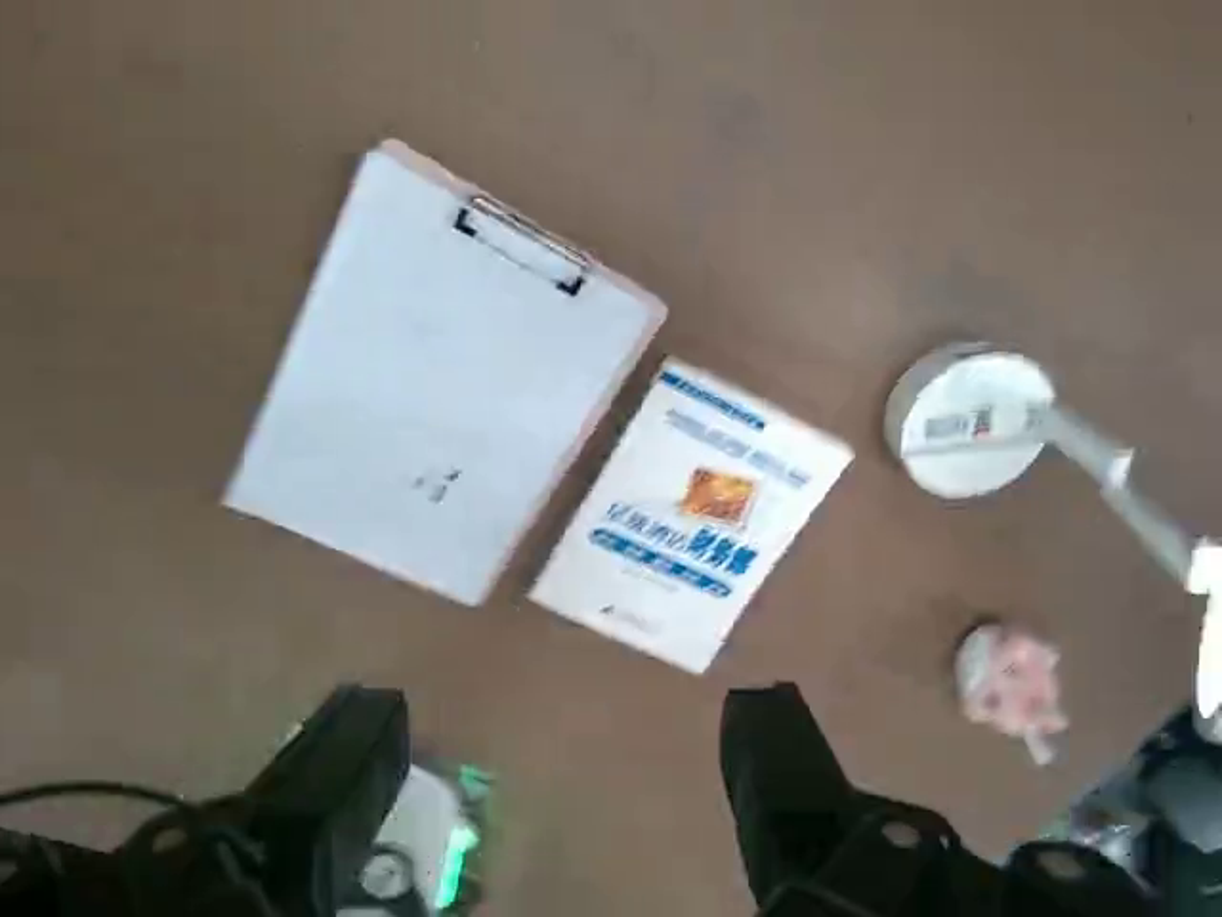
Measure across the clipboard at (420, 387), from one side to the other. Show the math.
Actual size ≈ 22.3 cm
Opposite edges: (298, 315), (563, 472)
Size in pixels = sqrt((563 - 298)^2 + (472 - 315)^2) = 308 px
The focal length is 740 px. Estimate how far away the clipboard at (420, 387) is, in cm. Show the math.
Distance from the camera = focal length * actual size / size in pixels = 740 * 22.3 / 308 = 53.6 cm
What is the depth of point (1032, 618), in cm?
68.5
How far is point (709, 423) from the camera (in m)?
0.56
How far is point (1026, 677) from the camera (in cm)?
62.4
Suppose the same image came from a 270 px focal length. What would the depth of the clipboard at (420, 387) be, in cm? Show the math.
Distance from the camera = focal length * actual size / size in pixels = 270 * 22.3 / 308 = 19.5 cm
